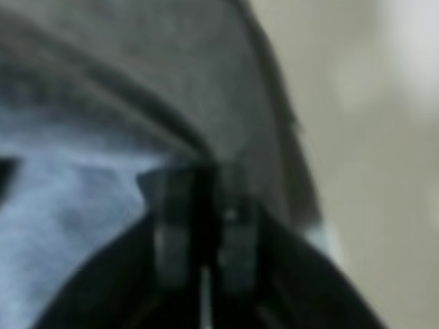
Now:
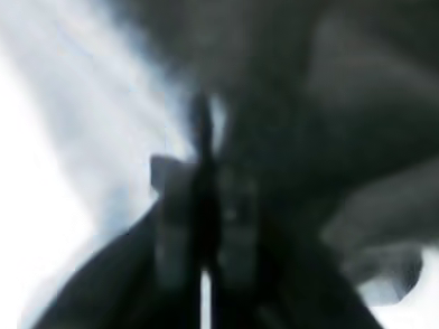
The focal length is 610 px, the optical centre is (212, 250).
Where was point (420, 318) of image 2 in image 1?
out of view
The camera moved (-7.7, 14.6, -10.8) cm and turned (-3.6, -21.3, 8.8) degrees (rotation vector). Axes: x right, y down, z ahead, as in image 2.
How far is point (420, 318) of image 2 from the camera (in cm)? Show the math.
Same point in image 1: out of view, so can't triangulate
Depth ~ 26.9 cm
